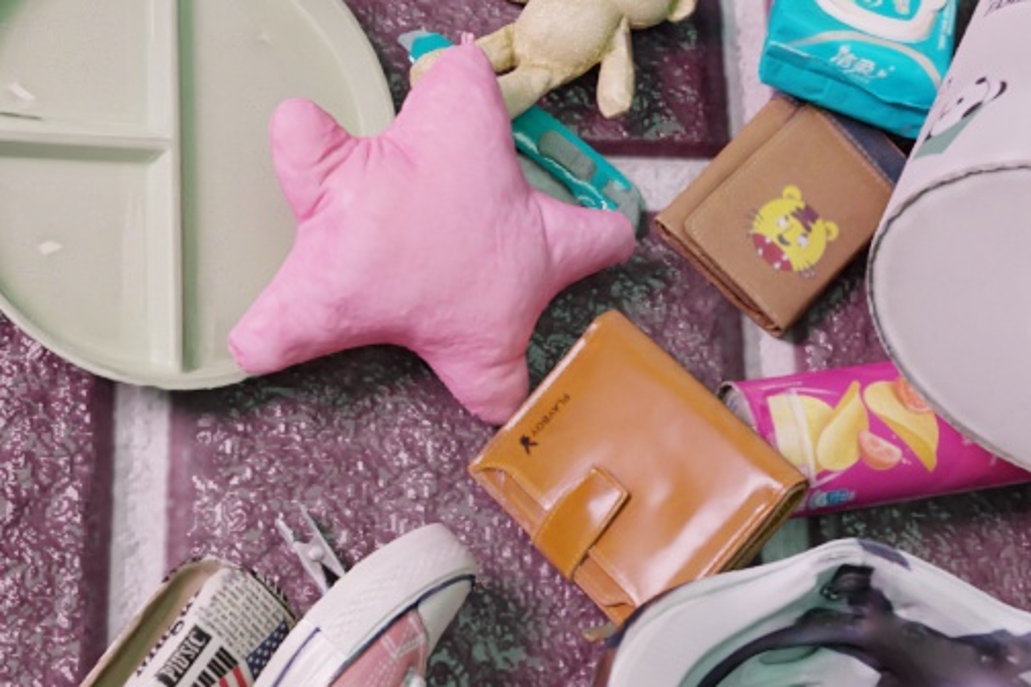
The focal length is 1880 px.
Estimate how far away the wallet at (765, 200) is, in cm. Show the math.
Endpoints: (883, 131), (727, 299)
Real size: about 11.6 cm
Size in pixels = sqrt((883 - 727)^2 + (299 - 131)^2) = 229 px
Depth = focal length * real size / size in pixels = 1880 * 11.6 / 229 = 95.2 cm
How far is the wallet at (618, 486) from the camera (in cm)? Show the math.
Endpoints: (542, 380), (746, 562)
Real size: about 12.5 cm
Size in pixels = sqrt((746 - 542)^2 + (562 - 380)^2) = 273 px
Depth = focal length * real size / size in pixels = 1880 * 12.5 / 273 = 86.1 cm
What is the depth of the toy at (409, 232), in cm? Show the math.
Endpoints: (230, 350), (633, 227)
Real size: about 19.7 cm
Size in pixels = sqrt((633 - 230)^2 + (350 - 227)^2) = 421 px
Depth = focal length * real size / size in pixels = 1880 * 19.7 / 421 = 88.0 cm
